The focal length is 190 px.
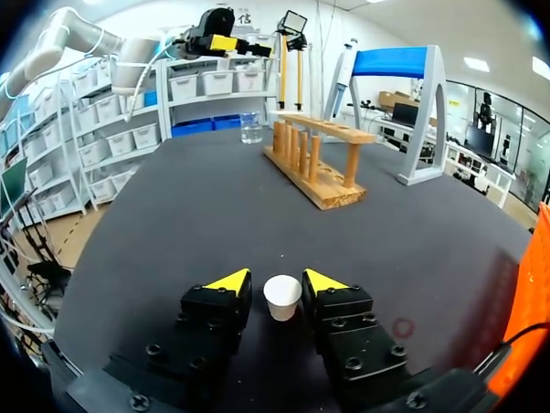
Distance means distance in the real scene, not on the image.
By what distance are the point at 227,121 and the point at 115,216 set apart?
5.614ft

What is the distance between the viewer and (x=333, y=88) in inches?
16.82

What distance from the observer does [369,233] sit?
6.87 inches

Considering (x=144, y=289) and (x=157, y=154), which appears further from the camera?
(x=157, y=154)

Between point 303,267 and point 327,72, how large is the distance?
2993 mm

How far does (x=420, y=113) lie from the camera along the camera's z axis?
0.224 metres

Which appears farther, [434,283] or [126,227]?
[126,227]

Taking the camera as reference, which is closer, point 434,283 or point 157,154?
point 434,283

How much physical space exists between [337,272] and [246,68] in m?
1.944

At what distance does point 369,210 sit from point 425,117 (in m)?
0.200

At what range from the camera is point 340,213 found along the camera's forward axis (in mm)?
208

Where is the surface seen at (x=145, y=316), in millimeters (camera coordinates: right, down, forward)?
(-93, 79, 98)

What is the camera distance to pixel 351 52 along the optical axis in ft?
1.075

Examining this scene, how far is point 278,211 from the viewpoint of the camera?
21.4 cm

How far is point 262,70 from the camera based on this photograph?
1535mm

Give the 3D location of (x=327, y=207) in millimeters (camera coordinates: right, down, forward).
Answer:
(60, 2, 215)

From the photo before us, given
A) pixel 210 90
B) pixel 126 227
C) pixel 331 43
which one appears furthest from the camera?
pixel 331 43

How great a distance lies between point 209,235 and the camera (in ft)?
0.591

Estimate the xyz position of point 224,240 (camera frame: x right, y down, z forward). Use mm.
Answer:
(-47, 32, 174)

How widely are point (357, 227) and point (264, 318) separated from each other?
0.424 ft

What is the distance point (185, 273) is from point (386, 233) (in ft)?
0.623

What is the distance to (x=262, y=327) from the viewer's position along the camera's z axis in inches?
4.02

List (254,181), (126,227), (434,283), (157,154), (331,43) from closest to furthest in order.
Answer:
(434,283) → (126,227) → (254,181) → (157,154) → (331,43)
